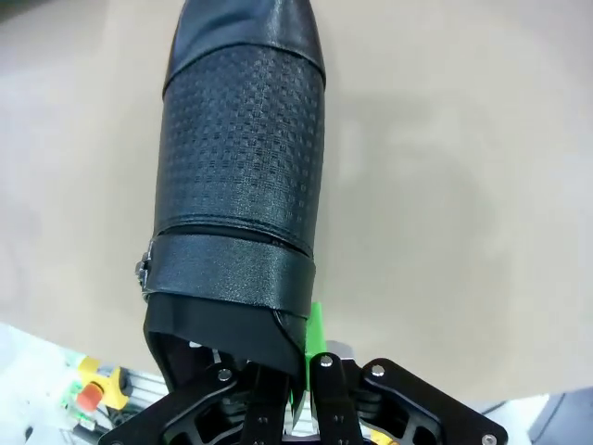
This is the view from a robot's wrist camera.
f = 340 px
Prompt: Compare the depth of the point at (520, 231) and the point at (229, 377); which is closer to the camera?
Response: The point at (229, 377).

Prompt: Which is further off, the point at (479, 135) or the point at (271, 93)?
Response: The point at (479, 135).

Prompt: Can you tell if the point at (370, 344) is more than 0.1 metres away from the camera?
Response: Yes.

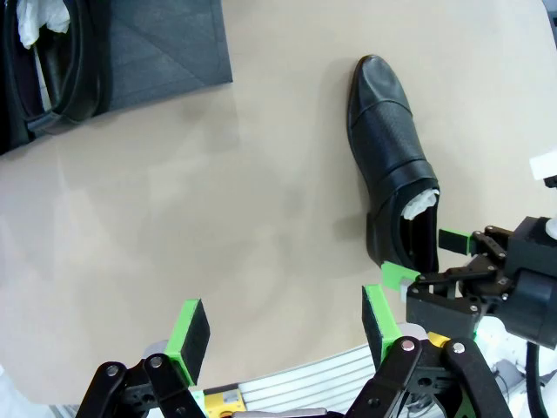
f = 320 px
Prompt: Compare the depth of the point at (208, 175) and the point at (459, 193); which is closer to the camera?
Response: The point at (208, 175).

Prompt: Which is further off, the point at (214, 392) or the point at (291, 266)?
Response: The point at (214, 392).

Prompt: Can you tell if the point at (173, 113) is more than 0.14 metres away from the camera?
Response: Yes.

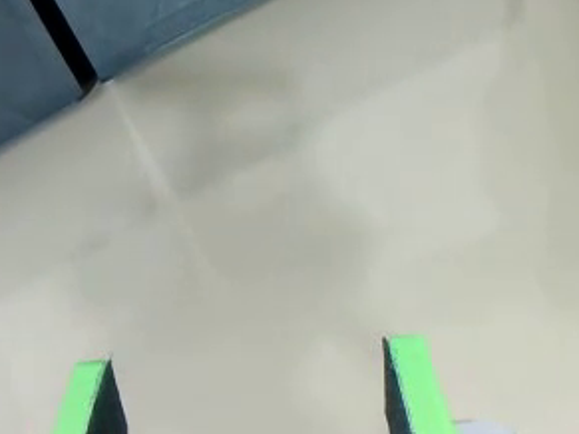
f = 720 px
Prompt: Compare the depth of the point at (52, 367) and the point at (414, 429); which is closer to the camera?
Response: The point at (414, 429).

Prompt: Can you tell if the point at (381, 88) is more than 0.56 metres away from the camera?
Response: No.

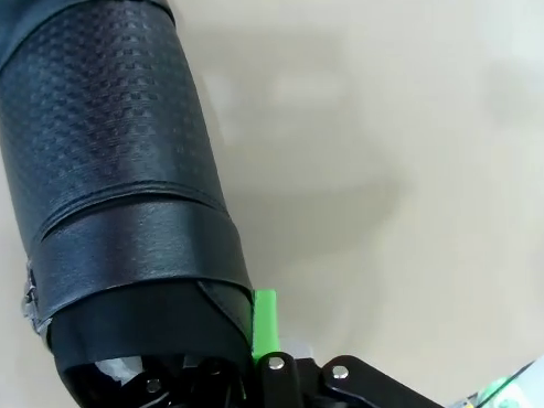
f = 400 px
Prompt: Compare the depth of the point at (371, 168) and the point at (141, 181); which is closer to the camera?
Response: The point at (141, 181).

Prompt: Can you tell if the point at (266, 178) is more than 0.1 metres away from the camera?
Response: Yes.

